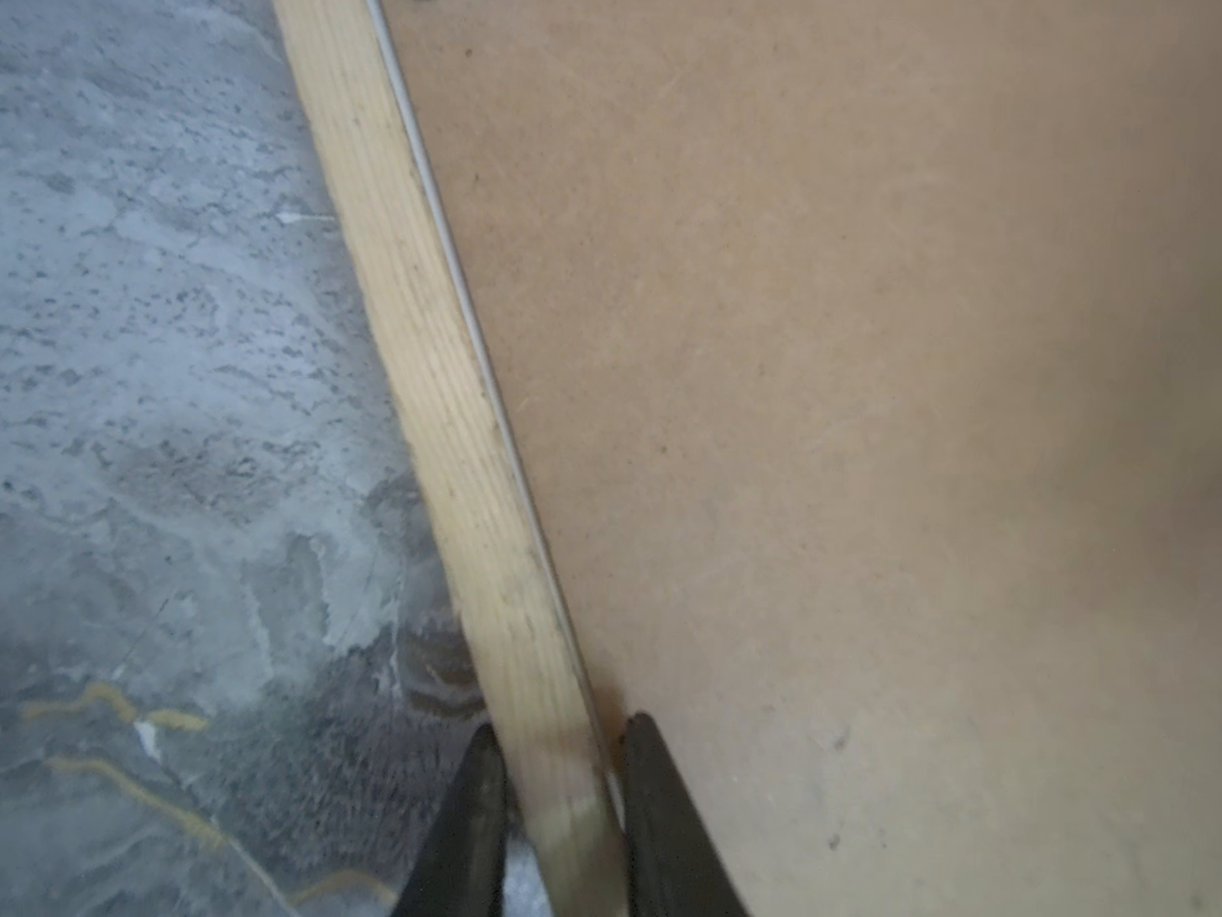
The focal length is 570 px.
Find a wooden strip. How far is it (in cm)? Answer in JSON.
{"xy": [504, 593], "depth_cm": 8.9}
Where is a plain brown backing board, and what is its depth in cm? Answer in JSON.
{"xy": [918, 205], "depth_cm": 11.5}
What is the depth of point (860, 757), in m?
0.106
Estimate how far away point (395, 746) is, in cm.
10.3
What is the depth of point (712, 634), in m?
0.102
